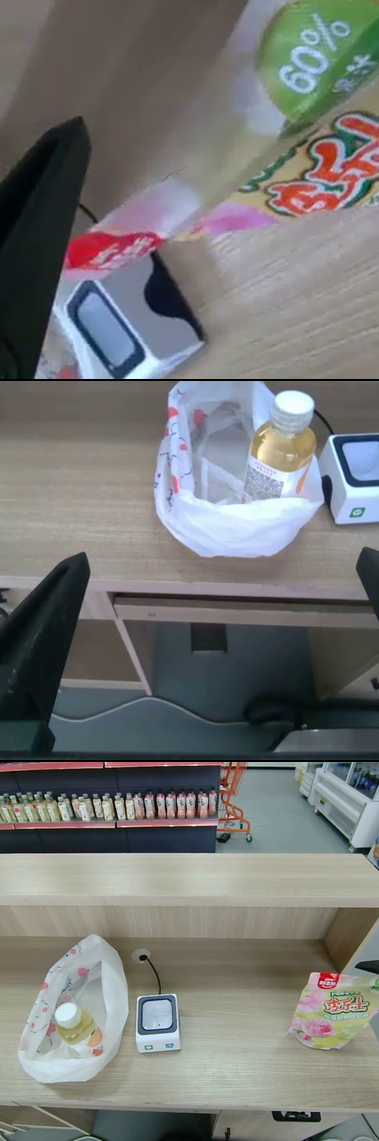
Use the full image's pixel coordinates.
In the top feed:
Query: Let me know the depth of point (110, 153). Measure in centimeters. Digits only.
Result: 49.6
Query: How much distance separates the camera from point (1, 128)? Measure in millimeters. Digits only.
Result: 616
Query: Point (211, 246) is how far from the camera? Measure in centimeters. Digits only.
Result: 41.4
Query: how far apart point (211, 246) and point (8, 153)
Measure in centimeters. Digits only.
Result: 36.0
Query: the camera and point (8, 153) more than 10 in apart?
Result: Yes
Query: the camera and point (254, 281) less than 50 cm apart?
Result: Yes
